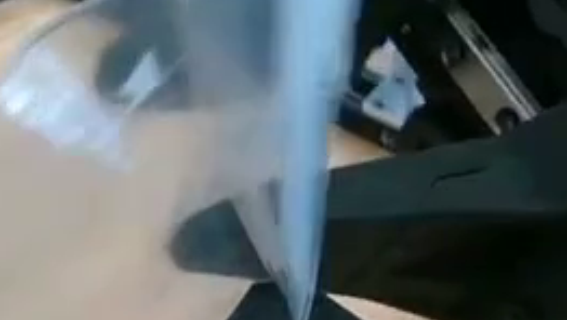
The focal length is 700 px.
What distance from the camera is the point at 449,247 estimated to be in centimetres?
12.2

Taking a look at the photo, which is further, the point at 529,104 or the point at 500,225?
the point at 529,104

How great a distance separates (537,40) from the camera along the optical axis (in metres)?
0.149

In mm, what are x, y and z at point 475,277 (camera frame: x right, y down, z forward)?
(36, 22, 133)

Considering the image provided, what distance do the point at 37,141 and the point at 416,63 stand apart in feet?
0.971

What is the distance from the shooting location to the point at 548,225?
119 millimetres

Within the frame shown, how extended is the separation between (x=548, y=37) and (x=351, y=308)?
0.809 ft

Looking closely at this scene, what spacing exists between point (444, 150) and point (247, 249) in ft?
0.126

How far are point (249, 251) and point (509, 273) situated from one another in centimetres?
5.4

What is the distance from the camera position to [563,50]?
145mm

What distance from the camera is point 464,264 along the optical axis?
12.9 cm

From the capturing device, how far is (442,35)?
0.520ft

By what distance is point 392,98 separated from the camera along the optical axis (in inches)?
20.77

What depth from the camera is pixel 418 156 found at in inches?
4.74

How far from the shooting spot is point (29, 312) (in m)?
0.304

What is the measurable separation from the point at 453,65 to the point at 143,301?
22.0 cm

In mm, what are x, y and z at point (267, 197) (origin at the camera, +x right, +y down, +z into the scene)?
(-3, 6, 107)

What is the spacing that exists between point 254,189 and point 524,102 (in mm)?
67

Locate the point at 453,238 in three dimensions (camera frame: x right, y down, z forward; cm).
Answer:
(2.8, 1.3, 12.0)
